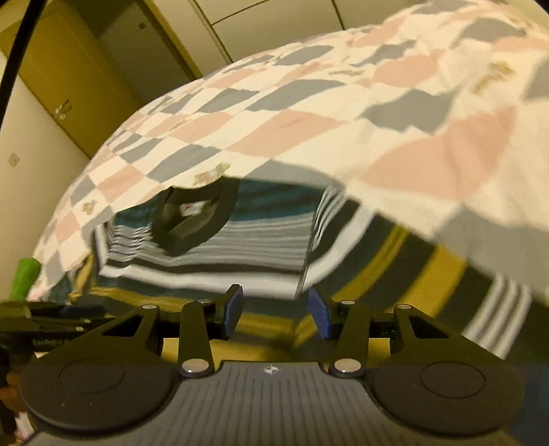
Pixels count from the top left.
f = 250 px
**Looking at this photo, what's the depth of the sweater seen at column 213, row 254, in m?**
0.299 meters

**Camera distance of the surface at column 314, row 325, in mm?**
201 millimeters

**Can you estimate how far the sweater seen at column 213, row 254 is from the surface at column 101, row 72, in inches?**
97.1 inches

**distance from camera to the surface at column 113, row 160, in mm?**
710 millimeters

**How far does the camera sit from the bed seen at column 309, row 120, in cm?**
39.0 centimeters

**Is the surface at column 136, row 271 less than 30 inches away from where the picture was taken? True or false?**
True

